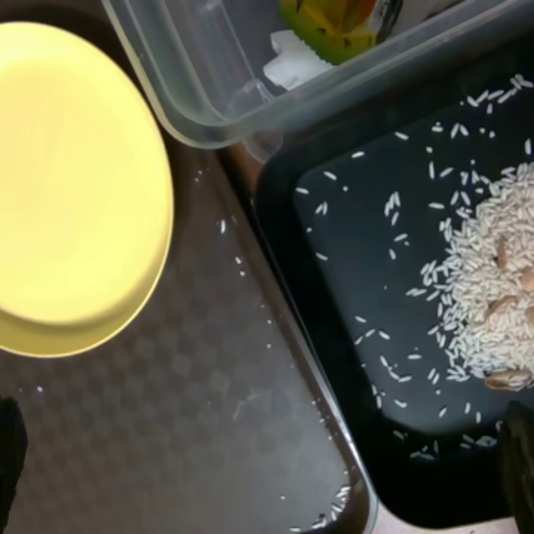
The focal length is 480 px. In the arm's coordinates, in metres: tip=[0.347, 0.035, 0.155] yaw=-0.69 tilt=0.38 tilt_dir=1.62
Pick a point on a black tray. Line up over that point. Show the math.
Black tray: at (442, 494)
Going straight down, the gripper lands at: (337, 287)
Error right in the image ≈ 0.058 m
Error up in the image ≈ -0.104 m
Image right, in the arm's axes = (cos(yaw), sin(yaw)) = (cos(-0.69), sin(-0.69)) = (0.771, -0.637)
Image up, in the arm's axes = (-sin(yaw), cos(yaw)) = (0.637, 0.771)
Move = error right × image right + error up × image up = 0.058 × (0.771, -0.637) + (-0.104) × (0.637, 0.771) = (-0.022, -0.117) m
New position = tip + move = (0.347, 0.035) + (-0.022, -0.117) = (0.325, -0.082) m
Length of the move = √((-0.022)² + (-0.117)²) = 0.119 m
Lined up already (within 0.02 m)? 0.119 ≥ 0.02, so no
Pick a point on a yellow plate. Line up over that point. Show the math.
Yellow plate: at (33, 195)
Going straight down, the gripper lands at: (337, 287)
Error right in the image ≈ -0.181 m
Error up in the image ≈ 0.046 m
Image right, in the arm's axes = (cos(yaw), sin(yaw)) = (cos(-0.69), sin(-0.69)) = (0.771, -0.637)
Image up, in the arm's axes = (-sin(yaw), cos(yaw)) = (0.637, 0.771)
Move = error right × image right + error up × image up = -0.181 × (0.771, -0.637) + 0.046 × (0.637, 0.771) = (-0.110, 0.151) m
New position = tip + move = (0.347, 0.035) + (-0.110, 0.151) = (0.237, 0.186) m
Length of the move = √((-0.110)² + 0.151²) = 0.187 m
Lined up already (within 0.02 m)? 0.187 ≥ 0.02, so no
